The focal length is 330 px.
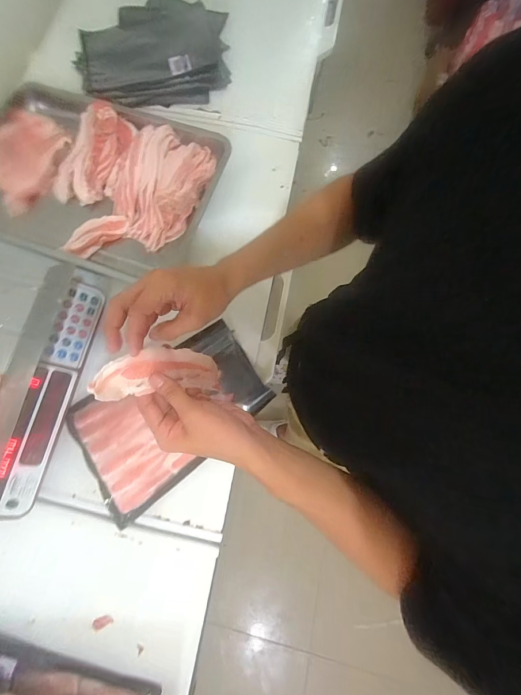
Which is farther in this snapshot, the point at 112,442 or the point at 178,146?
the point at 178,146

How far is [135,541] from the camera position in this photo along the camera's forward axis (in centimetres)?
51.2

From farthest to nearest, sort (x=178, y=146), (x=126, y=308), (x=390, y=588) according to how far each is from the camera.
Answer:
(x=178, y=146) > (x=390, y=588) > (x=126, y=308)

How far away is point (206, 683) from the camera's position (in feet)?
4.680

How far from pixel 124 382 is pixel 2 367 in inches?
9.23

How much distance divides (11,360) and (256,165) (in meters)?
0.544

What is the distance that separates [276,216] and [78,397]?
48.8 cm

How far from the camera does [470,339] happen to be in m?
0.440

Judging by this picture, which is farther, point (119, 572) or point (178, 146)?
point (178, 146)

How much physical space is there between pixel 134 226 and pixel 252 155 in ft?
0.897

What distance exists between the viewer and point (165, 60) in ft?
2.149

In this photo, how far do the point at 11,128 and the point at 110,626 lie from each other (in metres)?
0.846

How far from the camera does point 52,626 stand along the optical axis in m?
0.488

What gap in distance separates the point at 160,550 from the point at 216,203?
1.879 ft

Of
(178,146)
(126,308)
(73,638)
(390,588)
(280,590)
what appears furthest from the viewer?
(280,590)

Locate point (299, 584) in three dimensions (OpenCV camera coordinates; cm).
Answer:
(14.8, 95.4, 150.9)

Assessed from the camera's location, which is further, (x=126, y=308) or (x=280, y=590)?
(x=280, y=590)

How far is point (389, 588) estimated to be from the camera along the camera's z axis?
1.247 feet

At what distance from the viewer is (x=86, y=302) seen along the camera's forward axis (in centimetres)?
51.4

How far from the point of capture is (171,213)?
570 millimetres

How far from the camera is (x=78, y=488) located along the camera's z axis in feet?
1.692

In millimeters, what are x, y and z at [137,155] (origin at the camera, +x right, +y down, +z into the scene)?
(-232, -365, 568)

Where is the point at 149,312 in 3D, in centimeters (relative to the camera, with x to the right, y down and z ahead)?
(-11.5, -3.9, 33.0)
